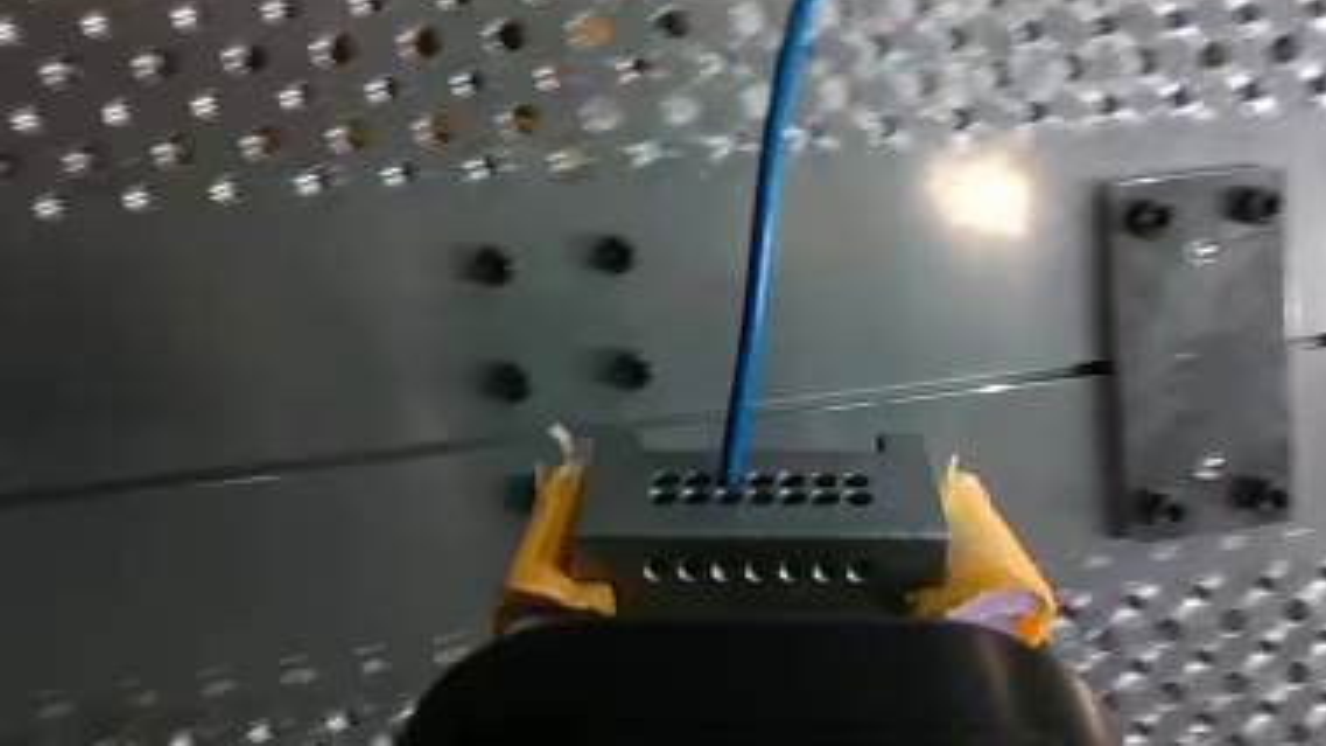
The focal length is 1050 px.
> How broad is the black plate?
5.1 cm
> How far away from the viewer does the black plate sit?
28.7 cm
> Longest visible extent of the black plate?
10.0 cm
